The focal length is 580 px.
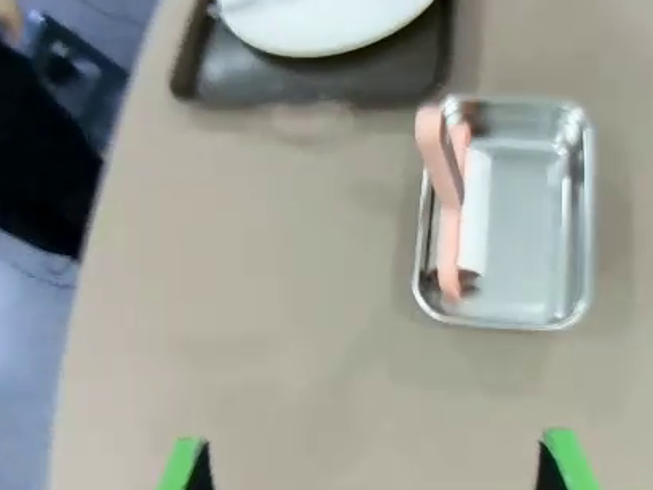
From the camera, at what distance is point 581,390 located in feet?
1.34

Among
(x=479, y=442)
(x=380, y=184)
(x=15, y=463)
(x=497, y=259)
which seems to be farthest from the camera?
(x=15, y=463)

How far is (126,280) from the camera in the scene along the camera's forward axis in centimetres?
54.9

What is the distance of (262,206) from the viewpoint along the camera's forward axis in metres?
0.53

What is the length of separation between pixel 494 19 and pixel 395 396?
0.38 meters

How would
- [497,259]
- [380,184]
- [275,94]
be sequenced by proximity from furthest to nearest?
[275,94] > [380,184] > [497,259]

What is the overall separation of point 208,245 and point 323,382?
170 mm

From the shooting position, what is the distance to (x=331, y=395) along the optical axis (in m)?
0.46

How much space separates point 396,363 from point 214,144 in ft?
0.93

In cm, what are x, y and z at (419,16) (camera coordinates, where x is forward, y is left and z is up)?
(55.3, -9.1, 23.3)

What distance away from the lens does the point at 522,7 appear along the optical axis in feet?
1.75

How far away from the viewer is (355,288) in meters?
0.48

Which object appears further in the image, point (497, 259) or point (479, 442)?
point (497, 259)

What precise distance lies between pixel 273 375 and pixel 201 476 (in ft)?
1.17

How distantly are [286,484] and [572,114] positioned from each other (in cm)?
38.0

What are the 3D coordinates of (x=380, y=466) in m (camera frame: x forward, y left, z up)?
(0.433, -0.042, -0.175)

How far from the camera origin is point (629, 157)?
45.6 cm

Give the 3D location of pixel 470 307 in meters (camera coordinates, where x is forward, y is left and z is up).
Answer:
(0.452, -0.115, -0.049)

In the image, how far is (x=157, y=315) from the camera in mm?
528

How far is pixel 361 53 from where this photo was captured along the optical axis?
0.56 meters

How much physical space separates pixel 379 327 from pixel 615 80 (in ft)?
1.04

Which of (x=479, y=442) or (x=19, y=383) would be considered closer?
(x=479, y=442)
